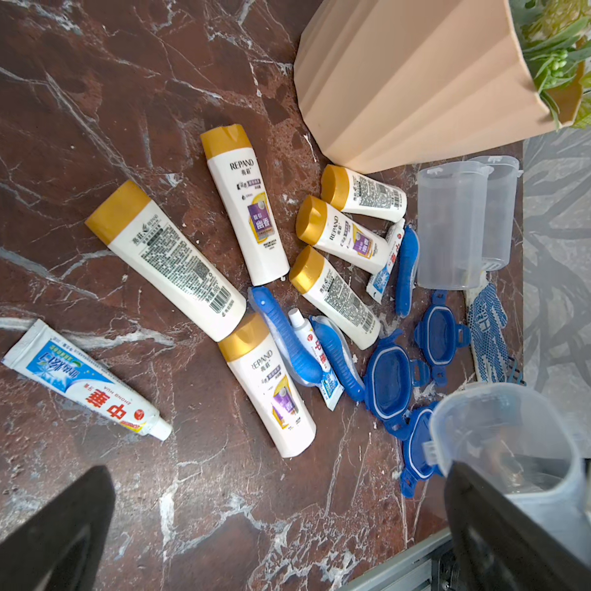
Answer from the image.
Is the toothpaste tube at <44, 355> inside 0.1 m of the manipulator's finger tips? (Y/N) N.
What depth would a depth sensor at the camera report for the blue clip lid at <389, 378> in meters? 0.407
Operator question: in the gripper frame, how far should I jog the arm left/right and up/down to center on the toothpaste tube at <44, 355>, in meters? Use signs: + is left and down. (0.137, 0.031)
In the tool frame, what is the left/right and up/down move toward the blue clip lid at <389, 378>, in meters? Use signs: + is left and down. (-0.139, 0.182)
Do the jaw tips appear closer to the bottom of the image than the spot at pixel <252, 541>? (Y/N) N.
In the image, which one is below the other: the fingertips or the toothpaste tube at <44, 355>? The fingertips.
